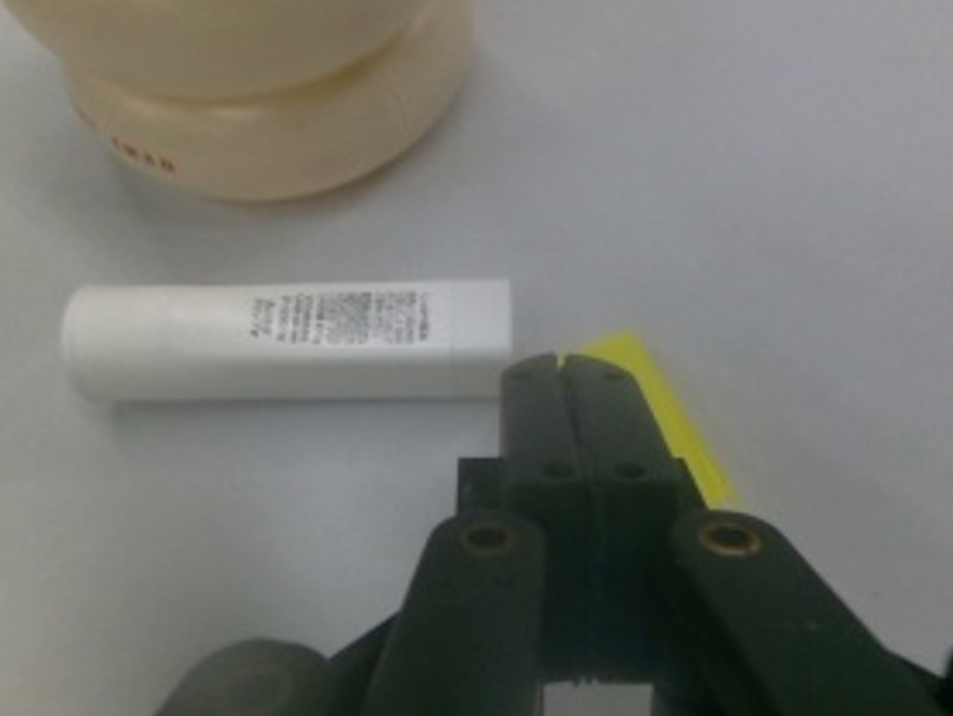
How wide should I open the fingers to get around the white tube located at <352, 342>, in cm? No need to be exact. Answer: 2 centimeters
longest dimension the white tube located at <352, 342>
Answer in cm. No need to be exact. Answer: 9 centimeters
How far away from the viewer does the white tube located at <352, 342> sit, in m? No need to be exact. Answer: 0.14 meters
